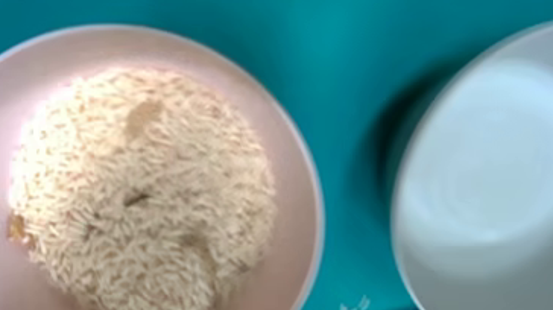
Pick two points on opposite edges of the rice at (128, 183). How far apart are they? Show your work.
Physical span ≈ 9.6 cm
Edge pixels: (37, 109), (245, 279)
Apparent span = √((245 − 37)² + (279 − 109)²) = 269 px
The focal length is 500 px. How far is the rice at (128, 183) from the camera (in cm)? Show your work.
Depth = focal length × physical span ÷ apparent span = 500 × 9.6 ÷ 269 = 17.8 cm
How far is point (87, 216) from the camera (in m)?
0.188
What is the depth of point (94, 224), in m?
0.189
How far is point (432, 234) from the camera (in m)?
0.219
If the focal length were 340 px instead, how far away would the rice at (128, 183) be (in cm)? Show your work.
Depth = focal length × physical span ÷ apparent span = 340 × 9.6 ÷ 269 = 12.1 cm
